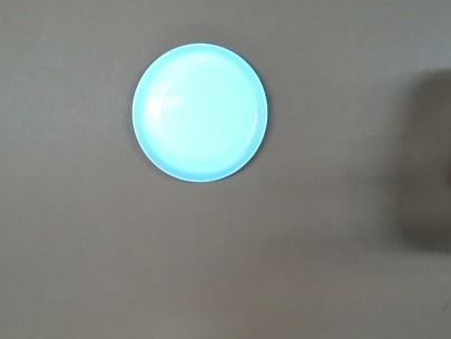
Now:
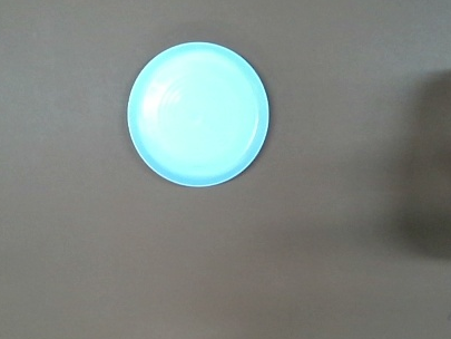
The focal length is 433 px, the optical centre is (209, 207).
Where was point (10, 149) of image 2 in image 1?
[19, 146]
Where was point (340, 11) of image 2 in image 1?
[335, 14]
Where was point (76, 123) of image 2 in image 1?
[82, 121]
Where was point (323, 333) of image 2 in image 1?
[322, 331]
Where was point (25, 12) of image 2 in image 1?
[34, 15]
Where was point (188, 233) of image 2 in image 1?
[190, 227]
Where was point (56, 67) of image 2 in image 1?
[64, 67]
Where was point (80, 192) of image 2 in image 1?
[86, 187]
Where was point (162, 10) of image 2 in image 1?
[165, 13]
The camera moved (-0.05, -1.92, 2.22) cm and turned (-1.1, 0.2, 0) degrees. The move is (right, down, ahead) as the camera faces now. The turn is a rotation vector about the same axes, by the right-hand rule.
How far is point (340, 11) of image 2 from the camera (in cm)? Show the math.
In image 1: (335, 14)
Lens distortion: small
Corrected for the turn = (335, 14) rotated by (1.1, -0.2, 0) degrees = (334, 4)
Shift in y = 4 - 11 = -7 px, too small to triangulate
Depth by eye ~ 54.5 cm
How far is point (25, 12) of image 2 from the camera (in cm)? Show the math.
In image 1: (34, 15)
Lens distortion: small
Corrected for the turn = (34, 15) rotated by (1.1, -0.2, 0) degrees = (31, 5)
Shift in y = 5 - 12 = -7 px, too small to triangulate
Depth by eye ~ 56.2 cm
